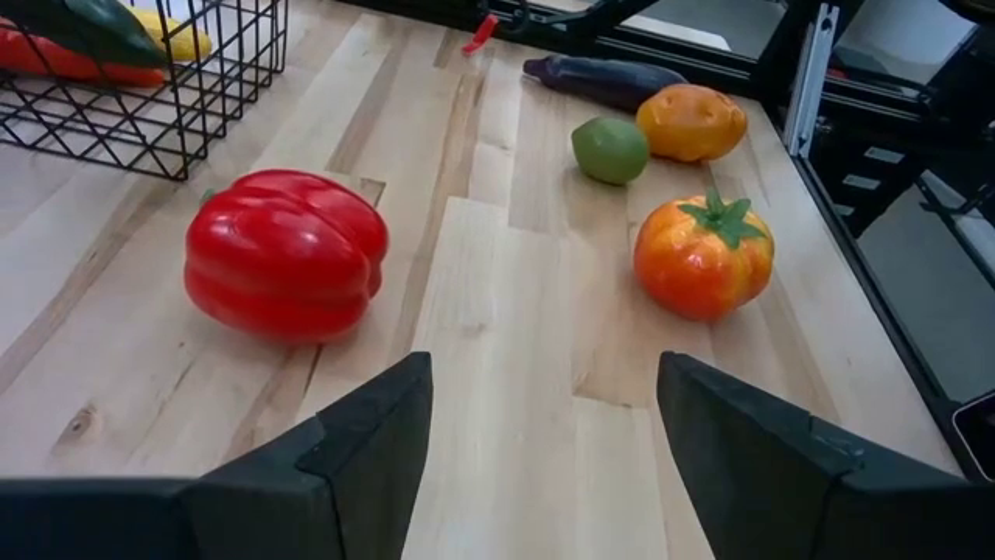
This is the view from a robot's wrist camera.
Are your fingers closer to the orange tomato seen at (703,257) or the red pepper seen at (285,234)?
red pepper
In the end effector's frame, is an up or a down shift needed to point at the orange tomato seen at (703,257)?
down
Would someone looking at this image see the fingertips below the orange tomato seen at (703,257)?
yes
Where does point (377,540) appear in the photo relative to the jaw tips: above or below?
below
